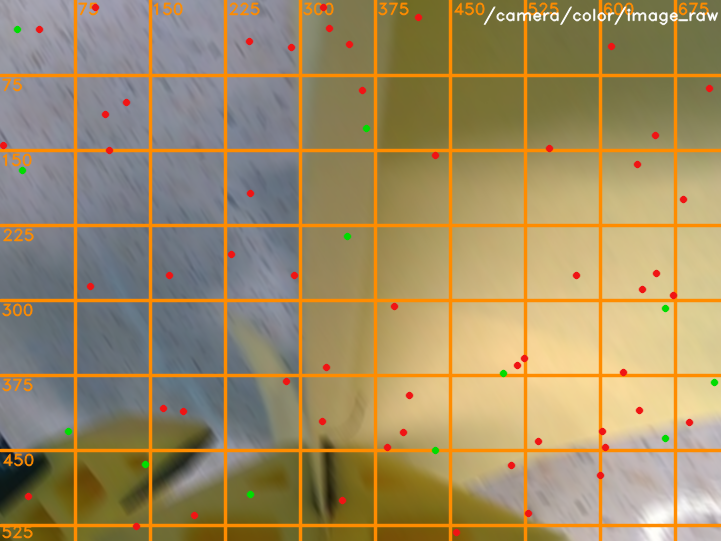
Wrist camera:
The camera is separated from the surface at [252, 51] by 15 cm.
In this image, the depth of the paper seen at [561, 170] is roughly 11 cm.
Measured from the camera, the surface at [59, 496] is 15 cm away.
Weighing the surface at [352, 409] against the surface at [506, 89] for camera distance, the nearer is the surface at [506, 89].
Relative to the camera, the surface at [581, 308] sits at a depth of 13 cm.
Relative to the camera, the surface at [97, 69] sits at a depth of 19 cm.
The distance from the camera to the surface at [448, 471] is 18 cm.
